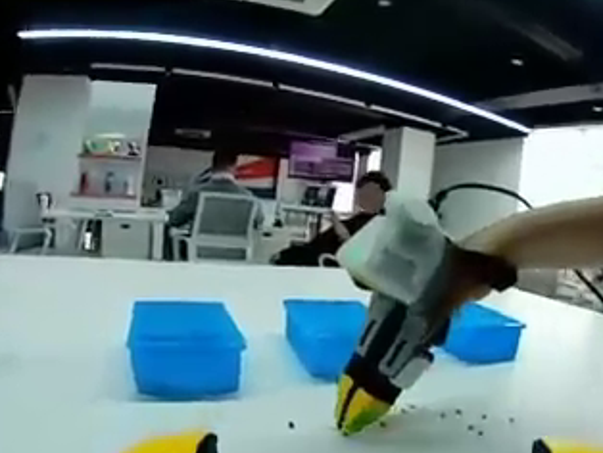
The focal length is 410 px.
Using depth, how far is pixel (70, 273) from pixel (425, 0) (centimetres)? Answer: 284cm
Which one's nearer, pixel (592, 319) or pixel (392, 112)? Answer: pixel (592, 319)
What is the depth value of pixel (365, 273) (centimetres)? Answer: 28cm
Tell me how far into the scene pixel (70, 273) sits, measured from the camera. (in centimetres) Answer: 83cm
Compare pixel (379, 96) with pixel (425, 0): which one is closer to the camera? Answer: pixel (425, 0)
